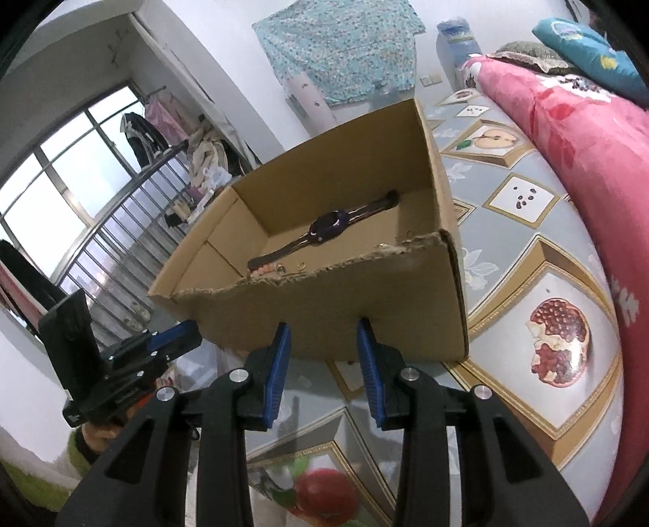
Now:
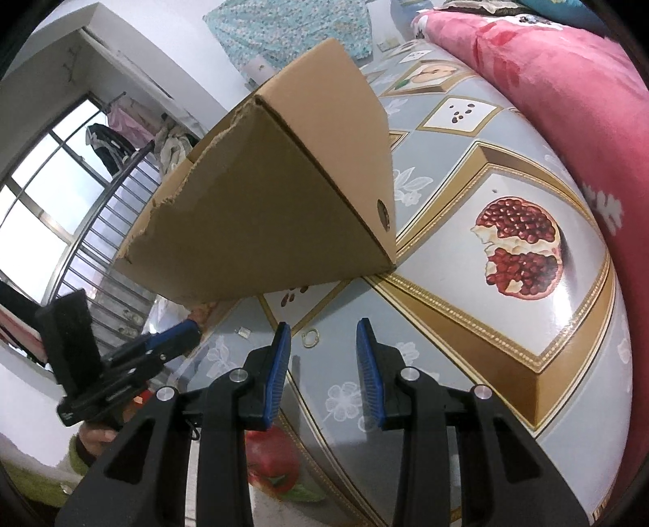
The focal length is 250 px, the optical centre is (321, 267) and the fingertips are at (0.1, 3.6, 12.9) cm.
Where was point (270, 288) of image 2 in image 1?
[339, 356]
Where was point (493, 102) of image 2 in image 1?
[551, 189]
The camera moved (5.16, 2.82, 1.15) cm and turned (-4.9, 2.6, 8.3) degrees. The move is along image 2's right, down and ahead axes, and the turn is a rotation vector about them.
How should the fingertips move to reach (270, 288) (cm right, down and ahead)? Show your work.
Match in image 1: (339, 356)
Lens distortion: small
With the camera's turn undone = (339, 356) rotated by (4.9, -2.6, -8.3) degrees = (338, 330)
Disparity in x = 338 - 270 = 68 px
Pixels from centre = 338 - 321 = 17 px
Depth = (focal length * move right - pixels from centre * move ahead) / disparity = (250 * 5.16 - 17 * 1.15) / 68 = (1290 - 19.55) / 68 = 1270.45 / 68 = 18.7 cm
Right of the camera = (x - centre x) * depth / focal length = (270 - 321) * 18.7 / 250 = -3.8 cm
Down from the camera = (y - centre y) * depth / focal length = (288 - 267) * 18.7 / 250 = 1.6 cm
From the fingertips = (right, down, depth) - fingertips = (-3.8, 1.6, 18.7) - (0.1, 3.6, 12.9) = (-3.9, -2.0, 5.8) cm
Between the fingers? no
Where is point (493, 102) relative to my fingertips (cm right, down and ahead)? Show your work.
Match in image 1: (551, 189)
Lens distortion: too large to triangulate
Estimated depth ~ 15.2 cm
Right of the camera ~ 16.0 cm
Down from the camera ~ -15.5 cm
From the fingertips = (right, down, depth) - fingertips = (16.0, -15.5, 15.2) - (0.1, 3.6, 12.9) = (15.9, -19.1, 2.3) cm
Between the fingers? no
